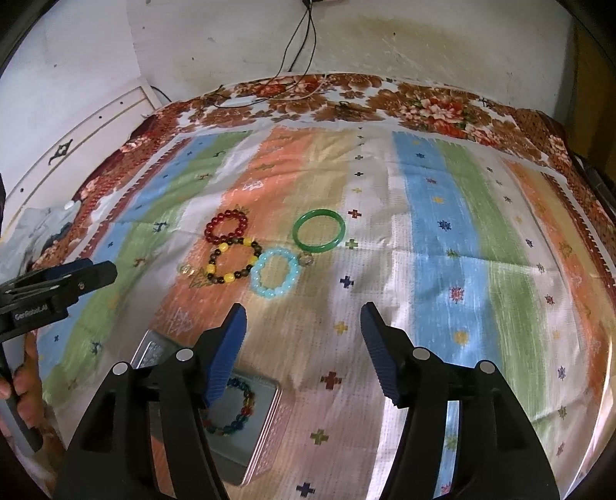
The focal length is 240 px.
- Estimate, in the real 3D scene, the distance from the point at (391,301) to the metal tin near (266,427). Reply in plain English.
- ~0.187m
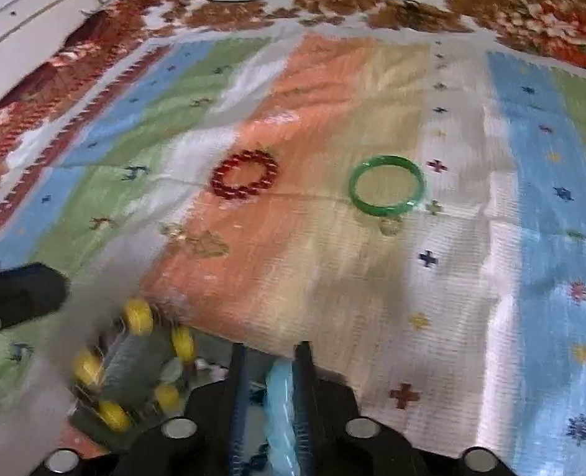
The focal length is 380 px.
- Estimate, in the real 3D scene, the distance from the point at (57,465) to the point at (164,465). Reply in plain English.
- ~0.023m
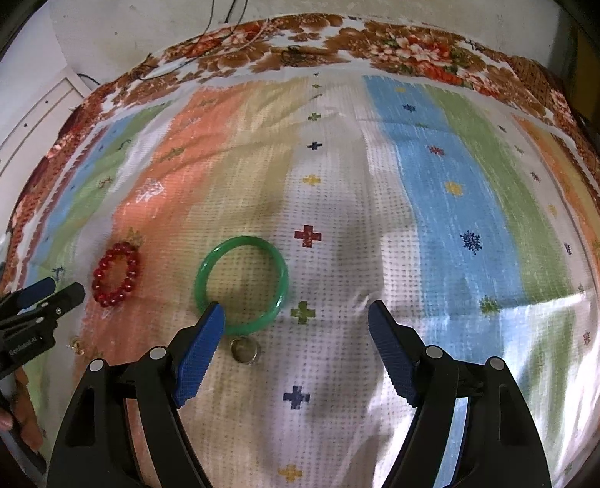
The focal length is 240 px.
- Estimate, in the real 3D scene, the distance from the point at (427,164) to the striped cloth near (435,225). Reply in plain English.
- ~0.080m
